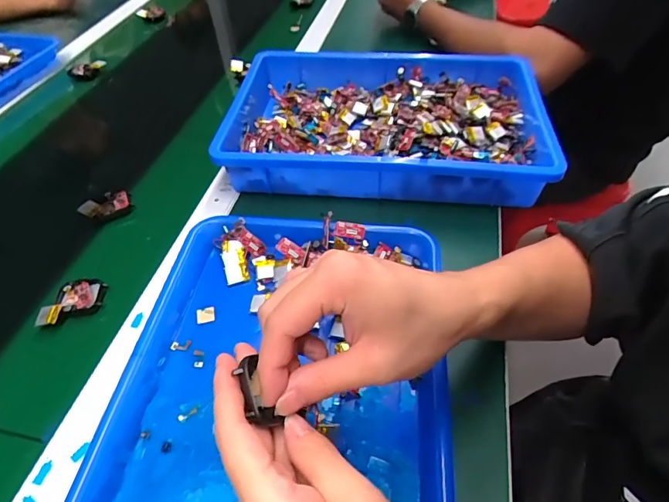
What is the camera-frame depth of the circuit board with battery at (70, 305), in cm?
42.0
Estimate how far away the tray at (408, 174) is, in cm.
54.9
